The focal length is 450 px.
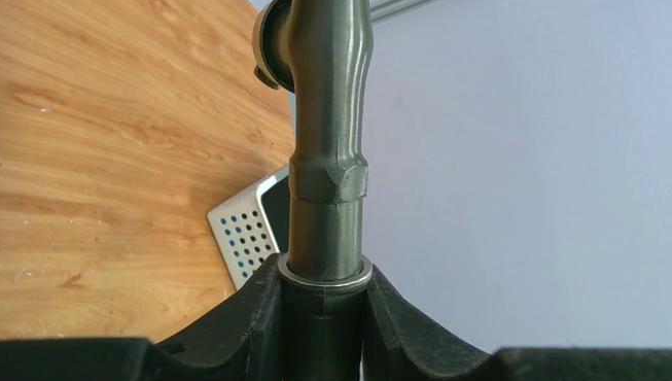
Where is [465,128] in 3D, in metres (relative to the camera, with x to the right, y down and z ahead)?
(0.243, -0.116, 0.848)

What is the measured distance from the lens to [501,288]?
30.75 inches

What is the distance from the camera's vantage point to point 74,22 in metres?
0.433

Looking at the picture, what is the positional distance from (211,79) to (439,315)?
22.19 inches

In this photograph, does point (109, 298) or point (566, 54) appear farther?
point (566, 54)

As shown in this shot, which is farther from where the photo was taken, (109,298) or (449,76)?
(449,76)

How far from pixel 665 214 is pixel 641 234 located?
4.6 cm

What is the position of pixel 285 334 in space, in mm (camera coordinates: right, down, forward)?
(-14, 39, 117)

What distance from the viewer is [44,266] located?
34.2 cm

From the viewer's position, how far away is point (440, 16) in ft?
2.947

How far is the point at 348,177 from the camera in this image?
0.105 m

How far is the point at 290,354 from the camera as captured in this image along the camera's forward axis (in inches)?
4.62

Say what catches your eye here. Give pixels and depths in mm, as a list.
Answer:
- white perforated basket (244,233): 541 mm

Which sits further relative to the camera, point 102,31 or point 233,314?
point 102,31

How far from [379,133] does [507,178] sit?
0.858ft

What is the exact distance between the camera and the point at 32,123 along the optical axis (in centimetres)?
36.4

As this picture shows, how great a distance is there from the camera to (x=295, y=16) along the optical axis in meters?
0.100

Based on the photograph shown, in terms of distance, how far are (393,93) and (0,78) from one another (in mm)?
687
